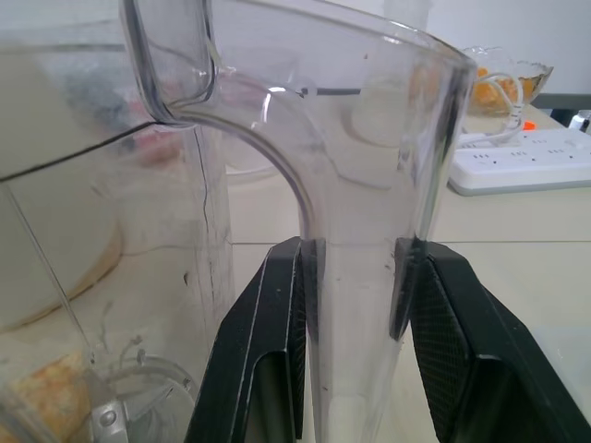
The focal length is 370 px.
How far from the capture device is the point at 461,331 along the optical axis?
6.1cm

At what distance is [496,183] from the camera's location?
35.4 centimetres

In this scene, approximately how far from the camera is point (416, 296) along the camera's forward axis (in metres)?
0.080

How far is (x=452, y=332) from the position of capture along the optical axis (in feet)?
0.206

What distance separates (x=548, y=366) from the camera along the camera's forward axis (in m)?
0.059

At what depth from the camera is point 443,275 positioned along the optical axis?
71 millimetres

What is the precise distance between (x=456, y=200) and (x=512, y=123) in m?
0.148

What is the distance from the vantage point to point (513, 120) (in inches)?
16.67

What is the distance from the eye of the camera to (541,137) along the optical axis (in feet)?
1.358

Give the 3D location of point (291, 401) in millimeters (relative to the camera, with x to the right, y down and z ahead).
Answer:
(0, 33, 66)

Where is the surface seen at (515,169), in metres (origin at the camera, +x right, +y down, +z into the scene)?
(0.223, -0.052, 0.356)

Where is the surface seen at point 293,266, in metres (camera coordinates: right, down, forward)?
(0.000, 0.009, 0.076)

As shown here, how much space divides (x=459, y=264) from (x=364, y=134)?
0.043 m

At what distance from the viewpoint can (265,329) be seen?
0.063 metres
